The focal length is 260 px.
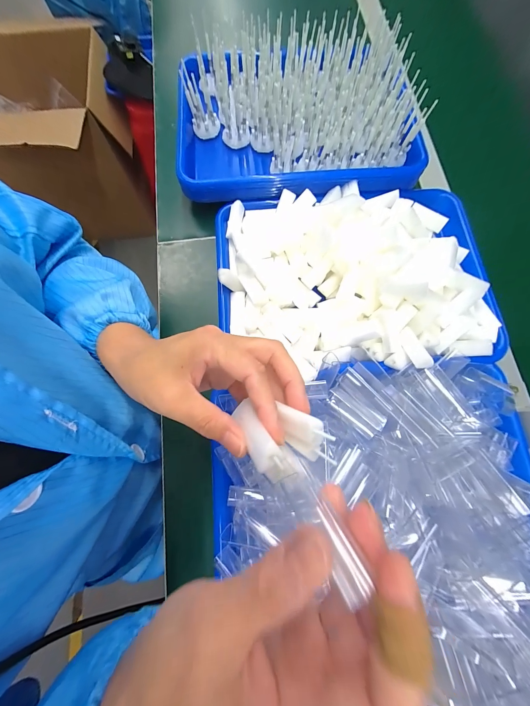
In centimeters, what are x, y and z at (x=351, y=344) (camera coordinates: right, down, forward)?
(9.6, -0.9, 29.3)

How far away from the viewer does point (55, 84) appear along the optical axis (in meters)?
0.766

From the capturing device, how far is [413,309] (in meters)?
0.288

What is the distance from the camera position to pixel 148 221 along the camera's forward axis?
96.8 cm

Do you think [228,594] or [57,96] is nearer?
[228,594]

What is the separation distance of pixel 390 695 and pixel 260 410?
0.118 metres

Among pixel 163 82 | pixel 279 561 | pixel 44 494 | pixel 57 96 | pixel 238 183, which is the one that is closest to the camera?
pixel 279 561

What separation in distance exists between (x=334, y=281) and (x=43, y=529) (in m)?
0.343

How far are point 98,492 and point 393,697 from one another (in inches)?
8.75

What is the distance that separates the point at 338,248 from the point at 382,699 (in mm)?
322

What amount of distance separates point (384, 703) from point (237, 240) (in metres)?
0.368

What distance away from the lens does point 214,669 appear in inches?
3.94

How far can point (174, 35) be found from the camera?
522 millimetres

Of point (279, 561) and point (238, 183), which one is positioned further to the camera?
point (238, 183)

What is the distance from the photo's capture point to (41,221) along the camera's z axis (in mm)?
226

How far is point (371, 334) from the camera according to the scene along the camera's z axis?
28.3cm

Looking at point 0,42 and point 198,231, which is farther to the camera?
point 0,42

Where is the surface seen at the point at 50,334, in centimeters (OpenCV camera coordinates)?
(-14.5, -1.2, 17.8)

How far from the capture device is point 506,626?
0.644ft

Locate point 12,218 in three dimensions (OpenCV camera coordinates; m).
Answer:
(-0.208, -0.111, 0.218)

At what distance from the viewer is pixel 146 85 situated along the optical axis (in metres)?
0.794

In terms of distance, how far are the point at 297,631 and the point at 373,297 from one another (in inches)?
10.95

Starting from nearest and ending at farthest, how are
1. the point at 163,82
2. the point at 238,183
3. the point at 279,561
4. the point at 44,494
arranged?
the point at 279,561
the point at 44,494
the point at 238,183
the point at 163,82
